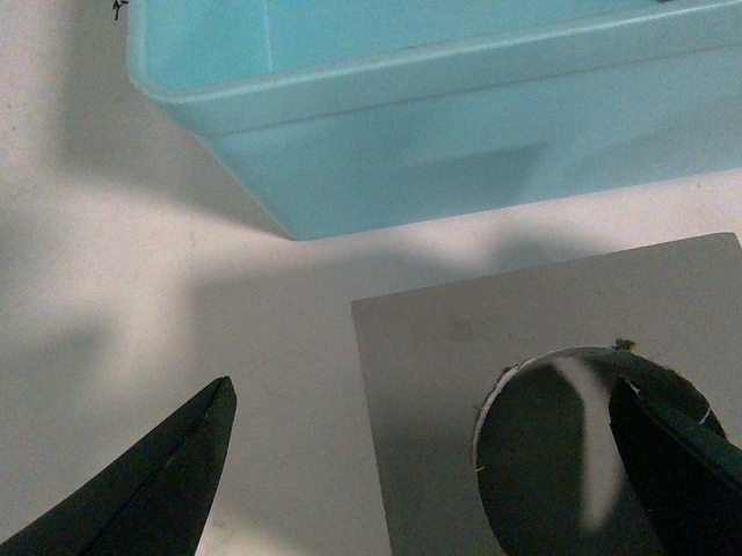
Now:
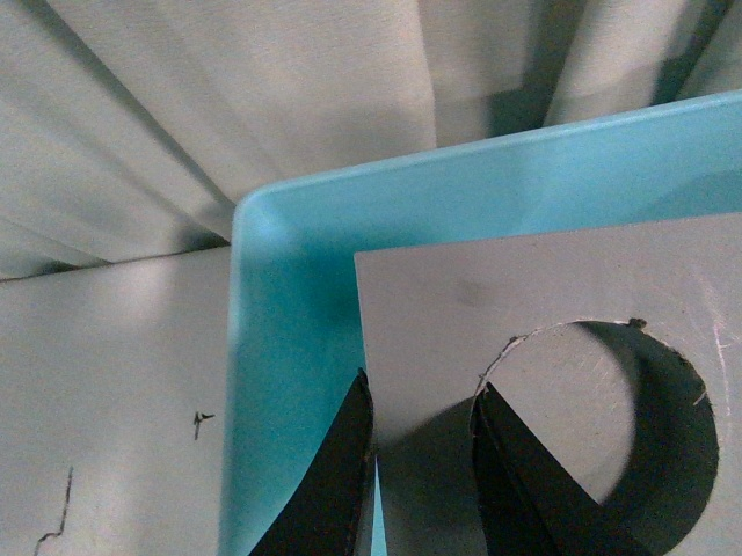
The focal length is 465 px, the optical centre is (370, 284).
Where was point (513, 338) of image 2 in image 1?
moved
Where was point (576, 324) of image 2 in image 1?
moved
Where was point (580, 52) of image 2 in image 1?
out of view
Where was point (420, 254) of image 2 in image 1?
moved
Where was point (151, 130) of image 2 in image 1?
out of view
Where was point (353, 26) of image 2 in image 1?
out of view
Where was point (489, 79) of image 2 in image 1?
out of view
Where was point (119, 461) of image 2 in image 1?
[40, 47]
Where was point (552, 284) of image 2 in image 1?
moved
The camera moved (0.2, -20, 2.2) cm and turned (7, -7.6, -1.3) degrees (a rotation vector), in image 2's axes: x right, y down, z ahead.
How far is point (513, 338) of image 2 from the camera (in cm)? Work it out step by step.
Match in image 1: it moved, so can't triangulate
Estimated depth ≈ 9.3 cm
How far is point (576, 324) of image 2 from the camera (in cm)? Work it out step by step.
Match in image 1: it moved, so can't triangulate
Estimated depth ≈ 10.2 cm
